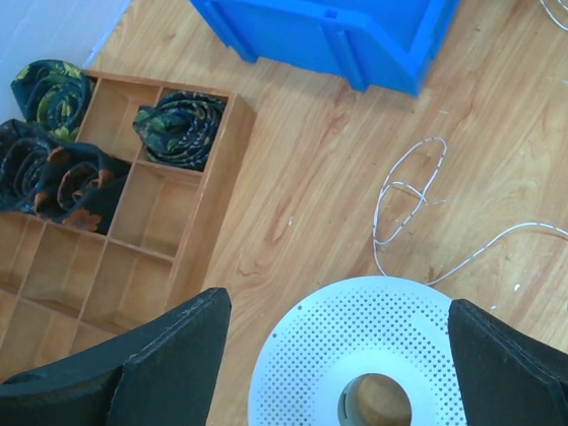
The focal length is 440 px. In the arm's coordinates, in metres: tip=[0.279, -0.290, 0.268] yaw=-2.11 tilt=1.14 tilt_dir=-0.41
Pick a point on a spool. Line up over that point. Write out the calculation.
Spool: pixel (363, 330)
Spot straight below the gripper: (410, 335)
Error right in the image ≈ -0.036 m
Error up in the image ≈ 0.003 m
Image right, in the arm's axes = (cos(yaw), sin(yaw)) = (cos(-2.11), sin(-2.11)) = (-0.513, -0.858)
Image up, in the arm's axes = (-sin(yaw), cos(yaw)) = (0.858, -0.513)
Move = error right × image right + error up × image up = -0.036 × (-0.513, -0.858) + 0.003 × (0.858, -0.513) = (0.021, 0.029) m
Target = tip + move = (0.279, -0.290) + (0.021, 0.029) = (0.300, -0.261) m
Distance to move = √(0.021² + 0.029²) = 0.036 m
Lined up before the move (within 0.02 m)? 0.036 ≥ 0.02, so no
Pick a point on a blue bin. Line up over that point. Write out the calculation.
Blue bin: pixel (369, 41)
Spot straight below the gripper: (410, 335)
Error right in the image ≈ -0.023 m
Error up in the image ≈ 0.231 m
Image right, in the arm's axes = (cos(yaw), sin(yaw)) = (cos(-2.11), sin(-2.11)) = (-0.513, -0.858)
Image up, in the arm's axes = (-sin(yaw), cos(yaw)) = (0.858, -0.513)
Move = error right × image right + error up × image up = -0.023 × (-0.513, -0.858) + 0.231 × (0.858, -0.513) = (0.210, -0.099) m
Target = tip + move = (0.279, -0.290) + (0.210, -0.099) = (0.489, -0.389) m
Distance to move = √(0.210² + (-0.099)²) = 0.232 m
Lined up before the move (within 0.02 m)? 0.232 ≥ 0.02, so no
